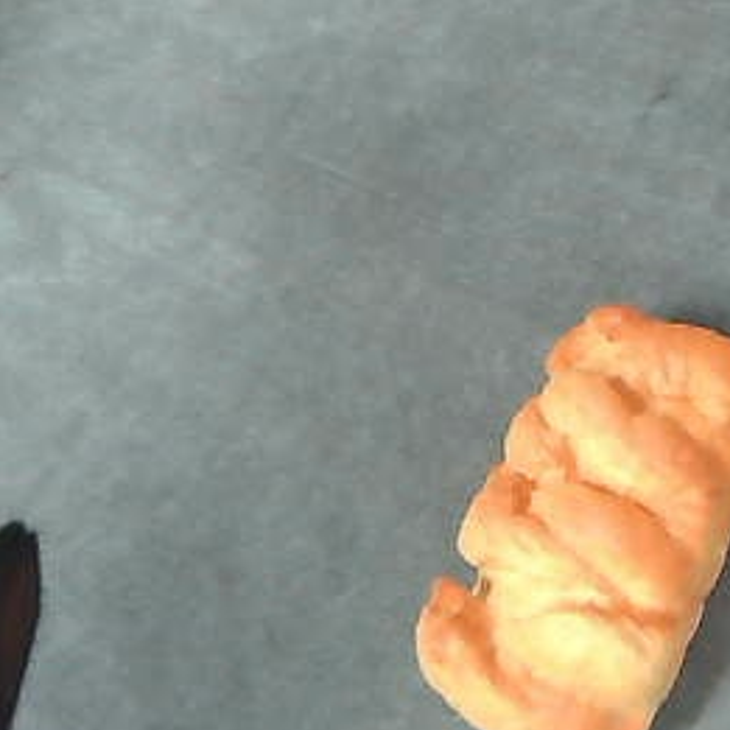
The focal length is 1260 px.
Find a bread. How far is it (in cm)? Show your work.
Location: (599, 527)
Endpoints: (487, 481), (711, 583)
Apparent size = √((711 - 487)² + (583 - 481)²) = 246 px
True size ≈ 5.6 cm
Distance = focal length · true size / apparent size = 1260 · 5.6 / 246 = 28.7 cm
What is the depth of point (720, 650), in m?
0.301
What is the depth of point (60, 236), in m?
0.439
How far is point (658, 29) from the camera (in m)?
0.382
